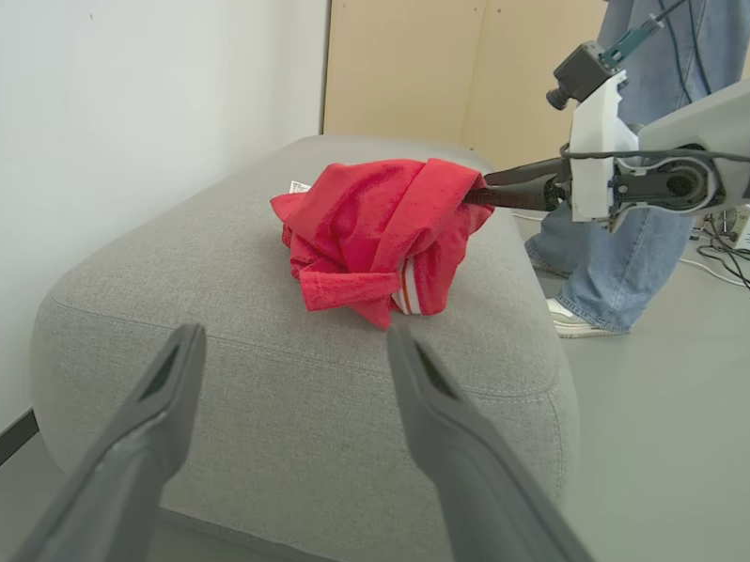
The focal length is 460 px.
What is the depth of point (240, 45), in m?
1.241
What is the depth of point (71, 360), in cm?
50.0
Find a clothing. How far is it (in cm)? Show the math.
Position in the image: (381, 230)
Opposite edges: (370, 163), (412, 313)
Apparent size = sqrt((412 - 370)**2 + (313 - 163)**2) = 156 px
Real size ~ 14.6 cm
Distance from the camera = focal length * real size / apparent size = 460 * 14.6 / 156 = 43.1 cm
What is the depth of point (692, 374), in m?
1.067
